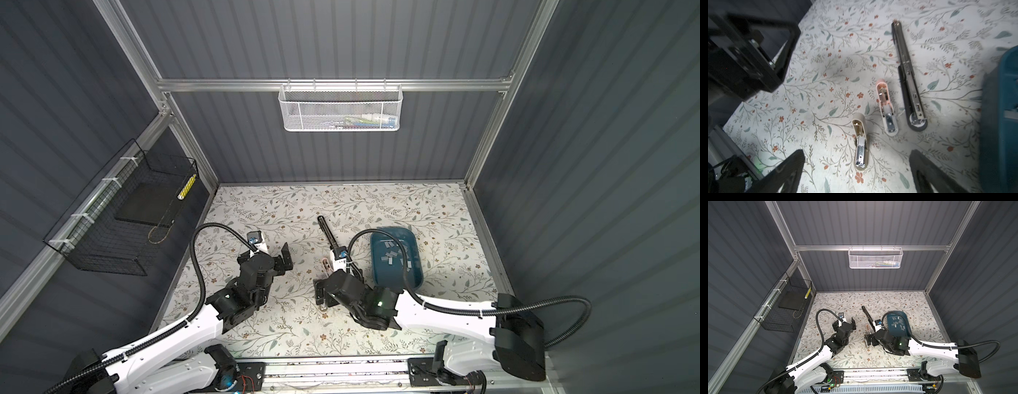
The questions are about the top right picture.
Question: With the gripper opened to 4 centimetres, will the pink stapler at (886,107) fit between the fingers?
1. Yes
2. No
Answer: 1

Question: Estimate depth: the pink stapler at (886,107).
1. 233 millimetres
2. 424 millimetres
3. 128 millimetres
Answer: 1

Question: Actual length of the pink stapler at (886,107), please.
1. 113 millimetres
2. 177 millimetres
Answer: 1

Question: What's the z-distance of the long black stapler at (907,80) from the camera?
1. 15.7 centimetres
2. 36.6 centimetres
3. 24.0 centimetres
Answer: 3

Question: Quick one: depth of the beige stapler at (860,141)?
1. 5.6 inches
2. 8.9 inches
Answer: 2

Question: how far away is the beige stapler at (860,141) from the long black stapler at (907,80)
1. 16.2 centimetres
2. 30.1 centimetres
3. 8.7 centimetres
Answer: 1

